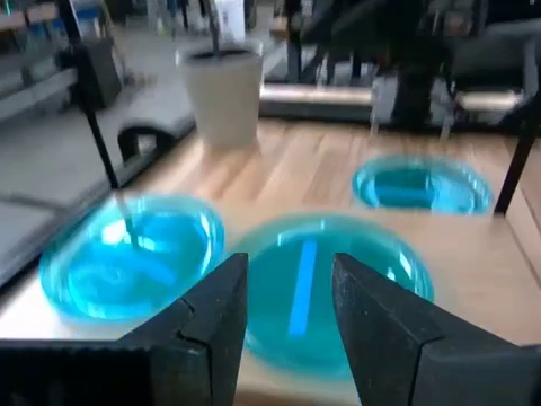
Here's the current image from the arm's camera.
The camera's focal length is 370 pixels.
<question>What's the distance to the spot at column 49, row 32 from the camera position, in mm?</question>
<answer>I'd say 3583 mm.</answer>
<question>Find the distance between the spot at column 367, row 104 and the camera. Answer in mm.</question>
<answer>The camera is 675 mm from the spot at column 367, row 104.</answer>
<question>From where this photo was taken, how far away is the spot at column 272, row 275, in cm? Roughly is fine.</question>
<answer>29 cm or so.</answer>
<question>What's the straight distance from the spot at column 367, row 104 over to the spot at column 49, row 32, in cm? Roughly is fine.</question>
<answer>Straight line: 407 cm.</answer>
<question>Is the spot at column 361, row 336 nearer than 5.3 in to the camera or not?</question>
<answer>Yes.</answer>
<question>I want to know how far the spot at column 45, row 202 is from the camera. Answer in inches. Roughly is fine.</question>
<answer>81 in from the camera.</answer>
